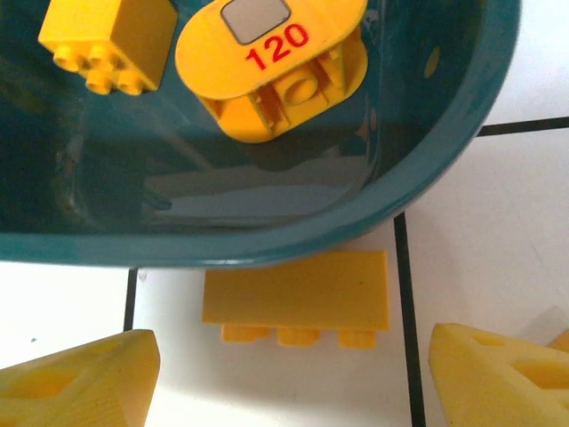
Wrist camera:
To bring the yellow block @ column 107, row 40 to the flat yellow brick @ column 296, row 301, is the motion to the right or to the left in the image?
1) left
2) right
2
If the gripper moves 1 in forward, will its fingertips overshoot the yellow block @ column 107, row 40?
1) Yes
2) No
2
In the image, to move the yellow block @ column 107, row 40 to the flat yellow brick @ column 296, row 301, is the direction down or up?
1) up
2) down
2
